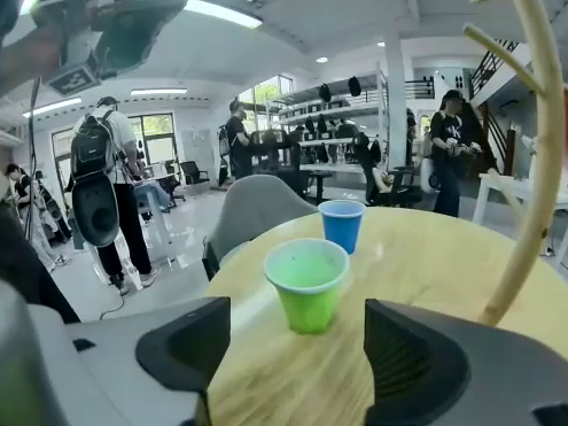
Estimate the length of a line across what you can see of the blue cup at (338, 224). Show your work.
True span ≈ 5.5 cm
Edge pixels: (323, 221), (359, 229)
Span in pixels = √((359 - 323)² + (229 - 221)²) = 37 px
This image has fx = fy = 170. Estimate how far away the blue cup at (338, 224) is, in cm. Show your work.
Depth = focal length · true span / span in pixels = 170 · 5.5 / 37 = 25.3 cm
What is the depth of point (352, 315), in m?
0.177
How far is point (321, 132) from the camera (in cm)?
242.7
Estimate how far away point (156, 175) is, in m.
3.089
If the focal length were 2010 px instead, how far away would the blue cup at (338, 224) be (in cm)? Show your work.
Depth = focal length · true span / span in pixels = 2010 · 5.5 / 37 = 298.8 cm
